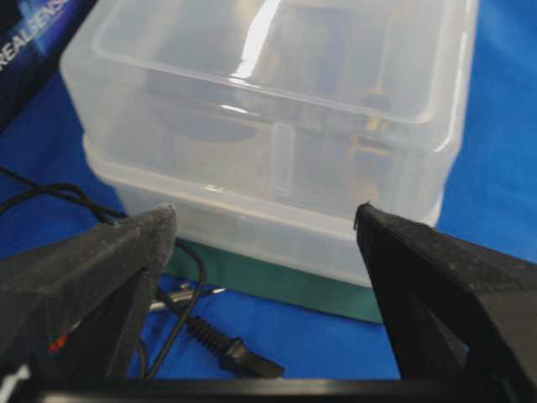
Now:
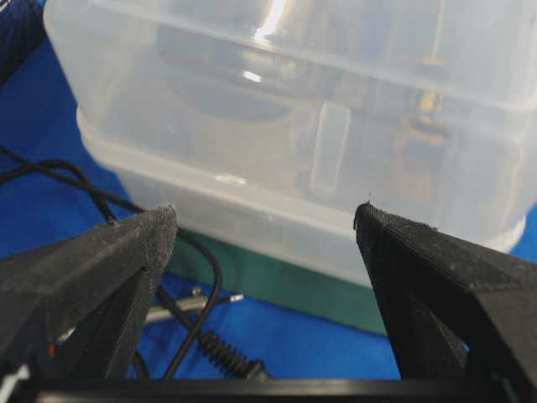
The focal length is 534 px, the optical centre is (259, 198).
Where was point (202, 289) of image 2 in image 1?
[190, 284]
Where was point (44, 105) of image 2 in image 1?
[49, 136]
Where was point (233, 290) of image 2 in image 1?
[216, 285]
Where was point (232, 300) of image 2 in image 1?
[215, 292]
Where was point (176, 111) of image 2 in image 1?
[164, 134]
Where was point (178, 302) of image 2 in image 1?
[170, 295]
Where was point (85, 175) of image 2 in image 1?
[87, 194]
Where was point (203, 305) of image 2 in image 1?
[190, 297]
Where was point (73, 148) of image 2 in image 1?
[75, 172]
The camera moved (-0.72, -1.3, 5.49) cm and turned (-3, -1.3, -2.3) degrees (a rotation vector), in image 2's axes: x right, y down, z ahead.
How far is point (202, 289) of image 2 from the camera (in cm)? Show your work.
Match in image 1: (190, 284)
Lens distortion: small
Without the rotation = (190, 284) rotated by (3, 1.3, 2.3) degrees = (200, 253)
Parallax in y = 253 - 289 = -36 px
Pixels from centre = 253 - 198 = 55 px
Depth = (focal length * move down - pixels from centre * move ahead) / parallax = (534 * (-1.3) - 55 * 5.49) / (-36) = (-694.2 - 301.95) / (-36) = -996.15 / (-36) = 27.7 cm
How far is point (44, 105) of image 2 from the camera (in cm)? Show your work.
Match in image 1: (49, 136)
Lens distortion: small
Without the rotation = (49, 136) rotated by (3, 1.3, 2.3) degrees = (64, 100)
Parallax in x = 64 - 44 = 20 px
Pixels from centre = 64 - 259 = -195 px
Depth = (focal length * move right - pixels from centre * move ahead) / parallax = (534 * (-0.72) - (-195) * 5.49) / 20 = (-384.48 - (-1070.55)) / 20 = 686.07 / 20 = 34.3 cm
